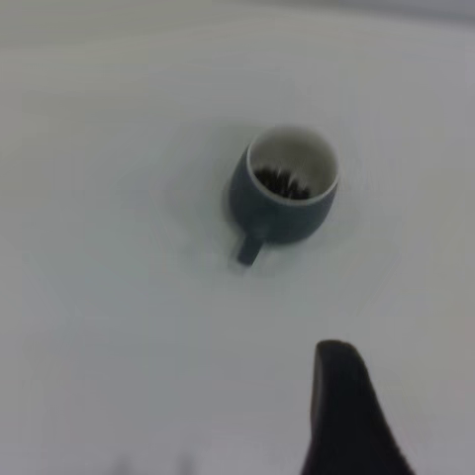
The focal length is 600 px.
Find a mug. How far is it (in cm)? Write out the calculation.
Location: (283, 187)
Edge pixels: (230, 211), (336, 159)
Size in the image = √((336 - 230)² + (211 - 159)²) = 118 px
Actual size ≈ 9.8 cm
Distance from the camera = focal length · actual size / size in the image = 600 · 9.8 / 118 = 49.8 cm
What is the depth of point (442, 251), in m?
0.541
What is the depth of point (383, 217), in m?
0.547
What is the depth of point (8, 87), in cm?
54.8
